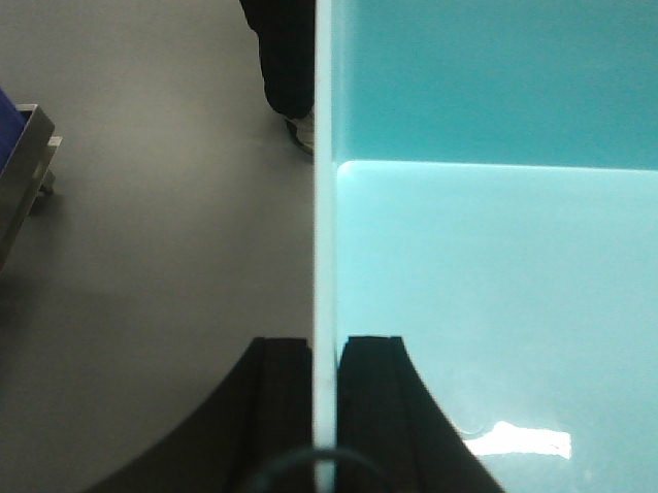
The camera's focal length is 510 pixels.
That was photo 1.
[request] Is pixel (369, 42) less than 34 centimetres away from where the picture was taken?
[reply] yep
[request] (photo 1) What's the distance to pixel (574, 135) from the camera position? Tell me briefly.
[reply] Depth: 22.4 centimetres.
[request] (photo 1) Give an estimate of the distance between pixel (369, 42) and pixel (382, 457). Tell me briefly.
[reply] Best guess: 17.3 centimetres.
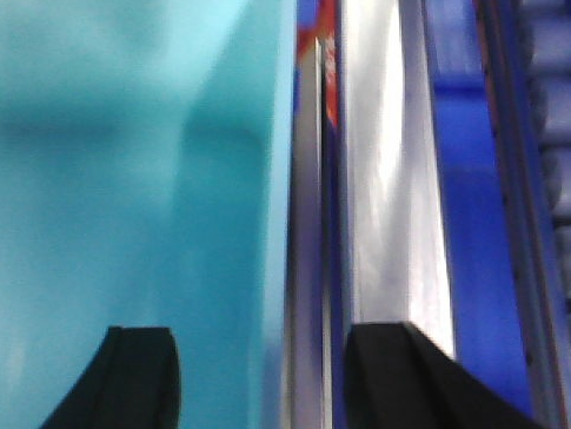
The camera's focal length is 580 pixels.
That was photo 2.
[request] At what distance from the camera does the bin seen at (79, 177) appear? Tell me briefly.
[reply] It's roughly 23.4 centimetres from the lens.
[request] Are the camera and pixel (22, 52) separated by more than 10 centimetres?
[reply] yep
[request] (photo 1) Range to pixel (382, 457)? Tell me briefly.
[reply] Depth: 7.8 centimetres.
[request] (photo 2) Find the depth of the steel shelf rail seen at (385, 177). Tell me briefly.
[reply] I'd estimate 24.7 centimetres.
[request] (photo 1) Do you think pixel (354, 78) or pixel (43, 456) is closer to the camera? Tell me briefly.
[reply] Pretty sure it's pixel (354, 78).
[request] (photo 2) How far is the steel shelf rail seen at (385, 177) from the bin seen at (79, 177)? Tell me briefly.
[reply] Straight line: 12.6 centimetres.
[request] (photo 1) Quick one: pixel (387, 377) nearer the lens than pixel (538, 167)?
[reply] yep
